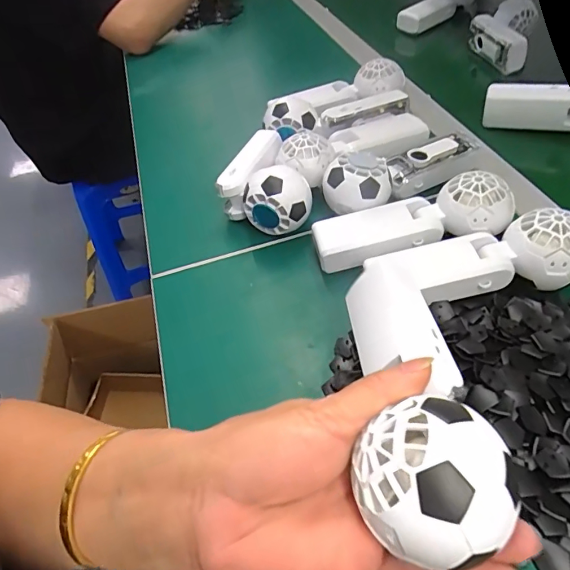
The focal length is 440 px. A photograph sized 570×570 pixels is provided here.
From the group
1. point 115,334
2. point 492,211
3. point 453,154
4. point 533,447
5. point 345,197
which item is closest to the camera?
point 533,447

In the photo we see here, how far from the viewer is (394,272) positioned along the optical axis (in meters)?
0.290

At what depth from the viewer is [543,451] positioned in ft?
0.887

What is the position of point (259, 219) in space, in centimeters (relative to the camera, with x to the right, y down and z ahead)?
(-2.4, -6.1, 41.0)

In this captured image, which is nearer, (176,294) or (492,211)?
(492,211)

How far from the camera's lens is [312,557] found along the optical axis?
180 mm

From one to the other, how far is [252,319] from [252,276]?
1.56 inches

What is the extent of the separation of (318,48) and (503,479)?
906 mm

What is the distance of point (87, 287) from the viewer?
1495 millimetres

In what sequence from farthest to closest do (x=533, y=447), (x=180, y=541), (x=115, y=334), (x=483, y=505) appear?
(x=115, y=334) → (x=533, y=447) → (x=180, y=541) → (x=483, y=505)

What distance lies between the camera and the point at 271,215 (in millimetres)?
401

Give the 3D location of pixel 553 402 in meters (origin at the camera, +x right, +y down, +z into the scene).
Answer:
(0.172, 0.075, 0.287)

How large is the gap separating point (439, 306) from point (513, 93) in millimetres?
323

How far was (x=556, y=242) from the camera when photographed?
0.323m

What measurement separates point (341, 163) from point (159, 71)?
0.450m

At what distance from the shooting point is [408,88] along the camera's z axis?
0.562 metres

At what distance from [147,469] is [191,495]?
0.085ft

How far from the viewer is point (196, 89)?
779 mm

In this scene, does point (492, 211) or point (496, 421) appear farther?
point (492, 211)

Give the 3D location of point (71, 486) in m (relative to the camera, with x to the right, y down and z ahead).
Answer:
(-0.095, 0.090, 0.202)

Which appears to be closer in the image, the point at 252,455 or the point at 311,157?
the point at 252,455

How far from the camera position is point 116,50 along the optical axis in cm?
78.2
